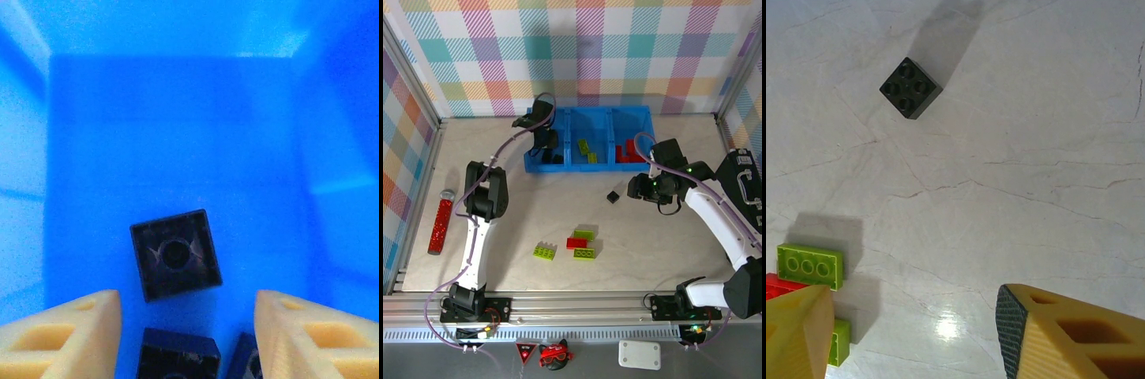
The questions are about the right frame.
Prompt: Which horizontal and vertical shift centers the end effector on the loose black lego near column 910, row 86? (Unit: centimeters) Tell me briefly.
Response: Translate 0.2 cm to the left and 2.2 cm up.

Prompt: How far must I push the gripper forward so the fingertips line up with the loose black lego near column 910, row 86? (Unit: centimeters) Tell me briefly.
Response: That'd be 17.6 cm.

